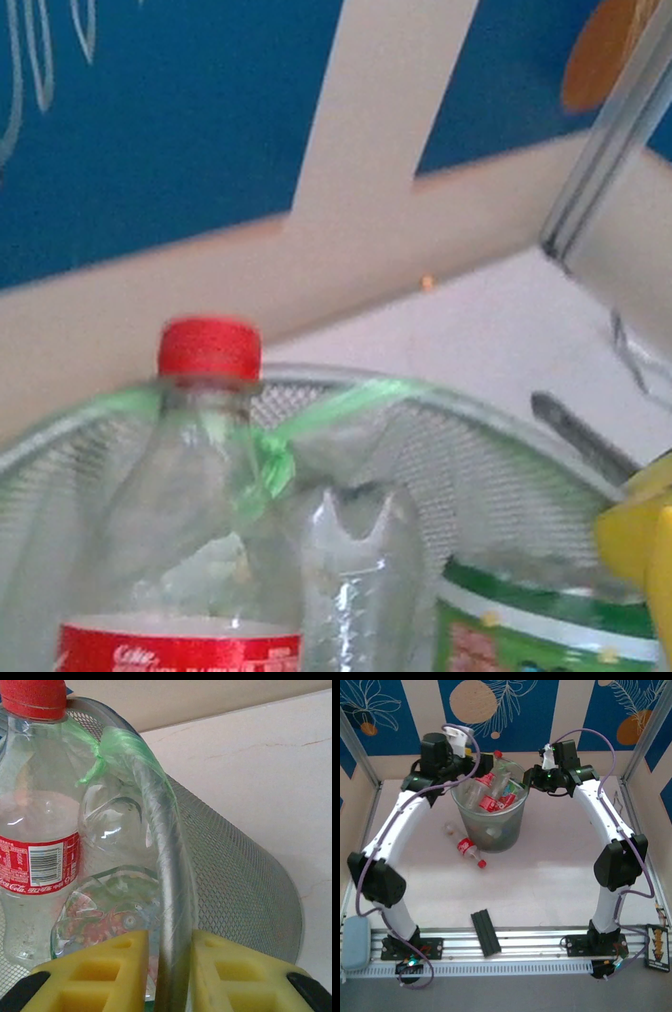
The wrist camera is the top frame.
### Report the distance the green bottle at (x=524, y=652) lies ahead of the fingertips along the gripper's heading. Tell me briefly.
6.9 centimeters.

### As viewed from the wrist camera, by how much is the green bottle at (x=524, y=652) above or below the gripper's line? Tell me briefly.
It's 11.0 centimeters down.

### Which side of the fingers is the green bottle at (x=524, y=652) on, and how far over? Tell me briefly.
For the green bottle at (x=524, y=652): 6.1 centimeters right.

